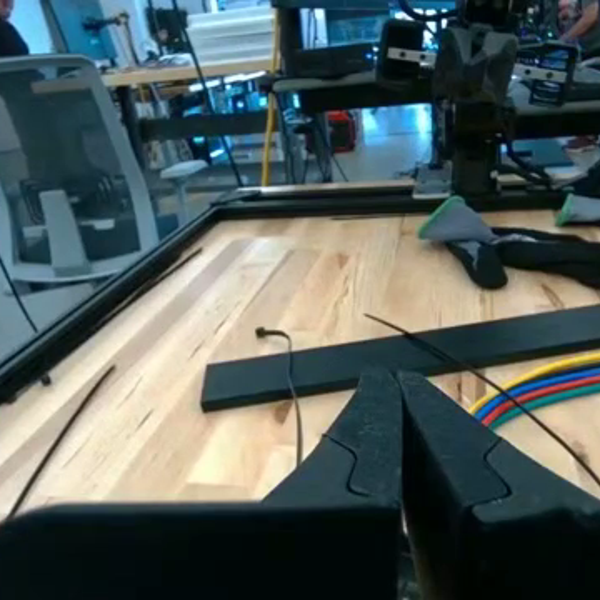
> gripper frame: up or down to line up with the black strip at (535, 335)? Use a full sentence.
In the gripper's frame, the vertical direction toward the black strip at (535, 335) is down.
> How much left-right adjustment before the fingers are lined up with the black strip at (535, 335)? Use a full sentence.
To be in line with the black strip at (535, 335), the fingertips should slide 13cm right.
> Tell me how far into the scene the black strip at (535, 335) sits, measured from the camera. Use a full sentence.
From where the picture was taken, the black strip at (535, 335) is about 42cm away.
